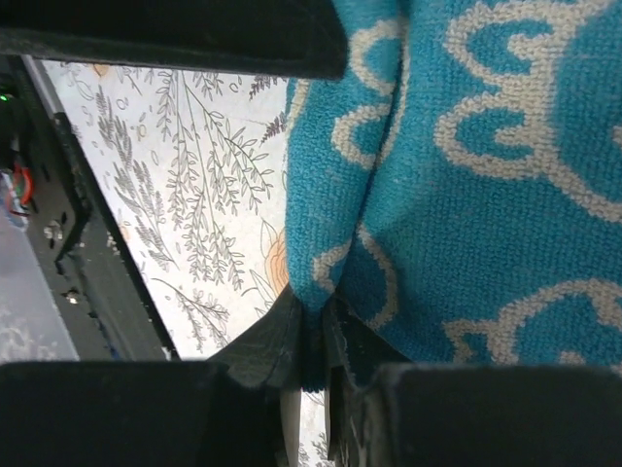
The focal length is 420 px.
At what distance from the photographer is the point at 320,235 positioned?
0.116 metres

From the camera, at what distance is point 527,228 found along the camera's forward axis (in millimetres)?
100

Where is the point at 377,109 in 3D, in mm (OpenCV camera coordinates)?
(17, -32, 108)

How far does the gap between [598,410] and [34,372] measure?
0.044 meters

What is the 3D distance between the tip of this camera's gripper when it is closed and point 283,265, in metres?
0.027

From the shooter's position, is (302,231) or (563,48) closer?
(563,48)

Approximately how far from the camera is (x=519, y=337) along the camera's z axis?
0.105 meters

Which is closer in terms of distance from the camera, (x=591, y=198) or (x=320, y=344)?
(x=591, y=198)

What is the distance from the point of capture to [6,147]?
11.31 inches

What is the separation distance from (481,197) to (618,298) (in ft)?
0.121

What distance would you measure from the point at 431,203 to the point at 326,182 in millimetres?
28

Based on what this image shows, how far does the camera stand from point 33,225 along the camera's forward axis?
1.062 ft

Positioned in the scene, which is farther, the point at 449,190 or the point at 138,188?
the point at 138,188

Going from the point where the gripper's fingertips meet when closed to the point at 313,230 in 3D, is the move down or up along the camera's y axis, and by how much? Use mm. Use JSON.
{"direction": "up", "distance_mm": 20}

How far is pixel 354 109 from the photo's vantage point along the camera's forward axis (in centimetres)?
10.9

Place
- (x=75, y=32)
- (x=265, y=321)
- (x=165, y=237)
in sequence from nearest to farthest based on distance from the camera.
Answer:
(x=75, y=32) < (x=265, y=321) < (x=165, y=237)

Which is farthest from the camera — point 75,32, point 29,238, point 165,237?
point 29,238

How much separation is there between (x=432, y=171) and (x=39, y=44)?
88 mm

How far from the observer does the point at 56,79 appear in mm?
270

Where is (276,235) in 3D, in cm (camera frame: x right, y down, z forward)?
(-1.4, 0.1, 17.3)

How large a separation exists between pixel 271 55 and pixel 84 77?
198mm

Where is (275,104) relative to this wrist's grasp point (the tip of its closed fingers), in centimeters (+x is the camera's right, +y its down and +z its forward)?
(-1.4, -6.8, 1.1)

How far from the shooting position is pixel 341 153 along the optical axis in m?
0.111

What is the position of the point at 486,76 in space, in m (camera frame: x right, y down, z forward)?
(0.041, -0.037, 0.098)

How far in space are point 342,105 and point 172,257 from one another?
14.6cm

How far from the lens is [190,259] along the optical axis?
0.213 metres

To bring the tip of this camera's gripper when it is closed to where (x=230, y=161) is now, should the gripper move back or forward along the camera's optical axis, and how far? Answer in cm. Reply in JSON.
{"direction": "forward", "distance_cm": 3.2}
